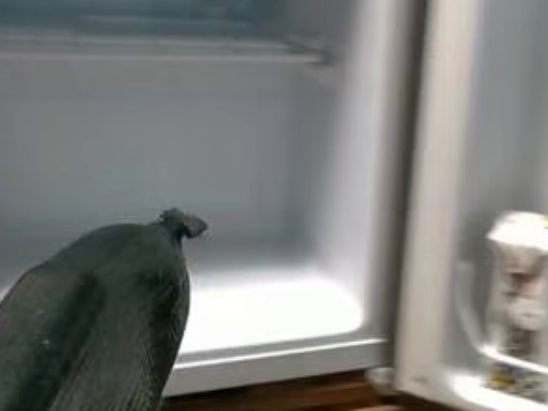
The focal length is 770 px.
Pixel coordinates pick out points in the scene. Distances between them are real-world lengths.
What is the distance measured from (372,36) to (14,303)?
452 millimetres

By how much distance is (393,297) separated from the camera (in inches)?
21.33

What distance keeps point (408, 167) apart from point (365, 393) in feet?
0.620

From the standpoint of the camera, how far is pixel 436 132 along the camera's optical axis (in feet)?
1.458

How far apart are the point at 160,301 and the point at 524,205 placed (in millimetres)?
385

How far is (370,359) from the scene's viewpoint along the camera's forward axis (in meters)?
0.567

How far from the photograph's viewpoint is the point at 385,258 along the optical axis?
0.539 meters

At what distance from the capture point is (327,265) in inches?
24.76

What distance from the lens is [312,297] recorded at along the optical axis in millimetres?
624

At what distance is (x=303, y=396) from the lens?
56.7 centimetres

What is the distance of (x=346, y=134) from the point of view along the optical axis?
1.829 ft

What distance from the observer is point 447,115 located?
1.408 ft

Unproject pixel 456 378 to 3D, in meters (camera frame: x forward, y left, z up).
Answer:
(0.432, -0.106, -0.100)

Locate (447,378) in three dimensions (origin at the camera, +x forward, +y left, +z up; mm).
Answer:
(434, -100, -100)

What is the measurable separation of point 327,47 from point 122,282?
51.4 cm

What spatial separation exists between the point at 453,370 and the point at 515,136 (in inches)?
5.56

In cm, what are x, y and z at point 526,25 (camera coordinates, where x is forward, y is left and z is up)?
(40.8, -14.1, 10.1)
